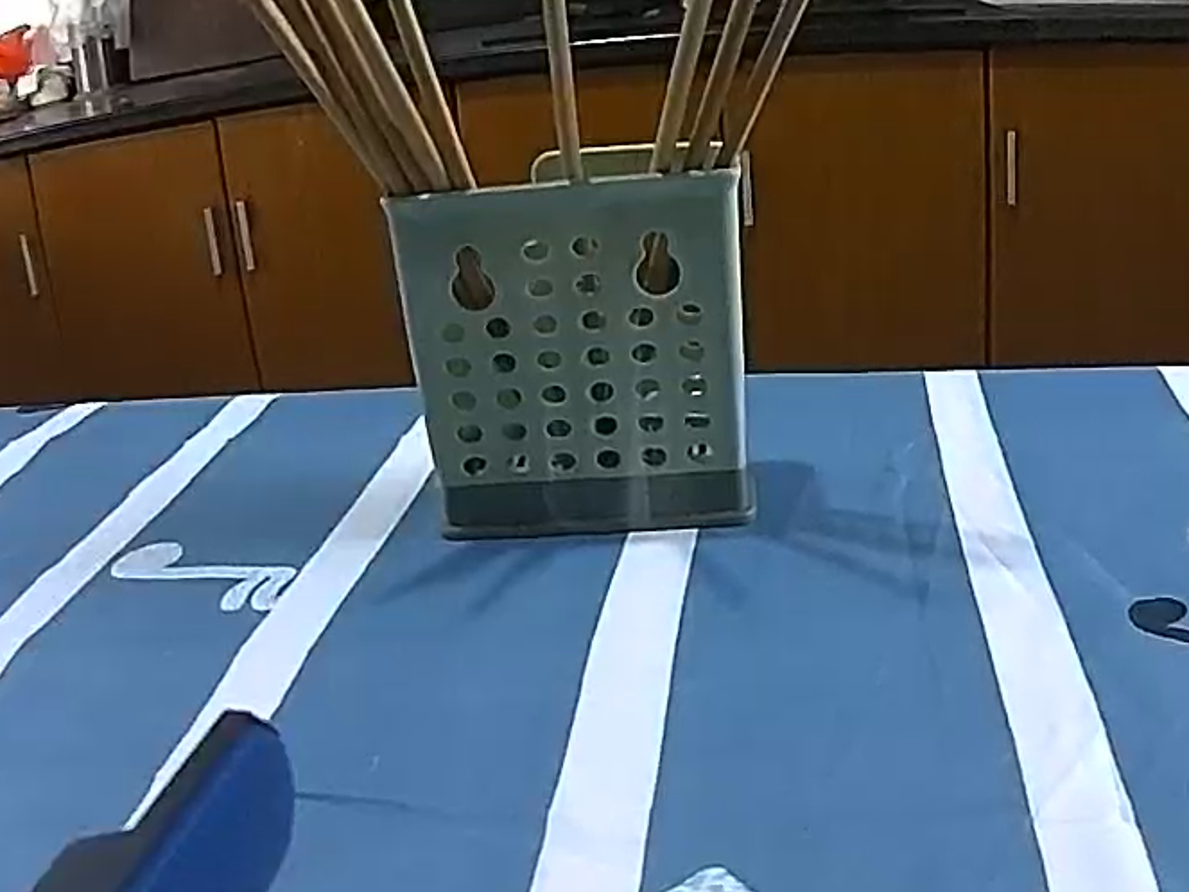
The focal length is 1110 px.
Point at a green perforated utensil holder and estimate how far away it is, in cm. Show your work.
Pixel: (569, 320)
Edge pixels: (411, 353), (741, 331)
Apparent span = √((741 - 411)² + (353 - 331)²) = 331 px
True span ≈ 12.7 cm
Distance = focal length × true span / apparent span = 1110 × 12.7 / 331 = 42.6 cm
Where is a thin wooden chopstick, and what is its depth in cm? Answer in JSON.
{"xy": [729, 52], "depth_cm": 36.1}
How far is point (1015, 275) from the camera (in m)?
1.61
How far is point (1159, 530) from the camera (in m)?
0.42
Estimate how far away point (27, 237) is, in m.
1.53
